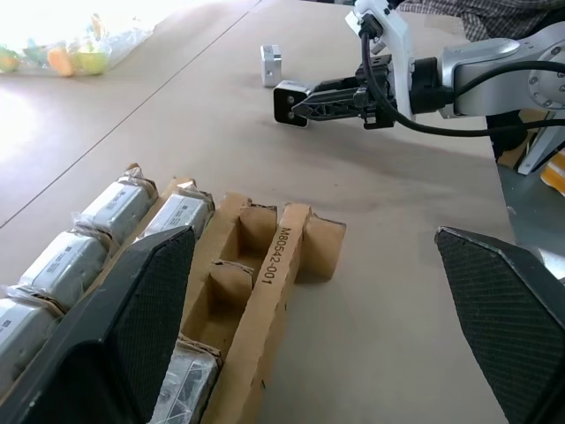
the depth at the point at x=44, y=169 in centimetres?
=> 31
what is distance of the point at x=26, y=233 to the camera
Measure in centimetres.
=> 26
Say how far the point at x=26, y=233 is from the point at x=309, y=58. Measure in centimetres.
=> 39
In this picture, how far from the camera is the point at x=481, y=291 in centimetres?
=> 8
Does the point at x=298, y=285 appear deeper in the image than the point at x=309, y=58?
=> no
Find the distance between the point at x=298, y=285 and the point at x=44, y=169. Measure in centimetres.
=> 26
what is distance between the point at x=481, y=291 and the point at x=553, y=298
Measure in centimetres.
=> 2
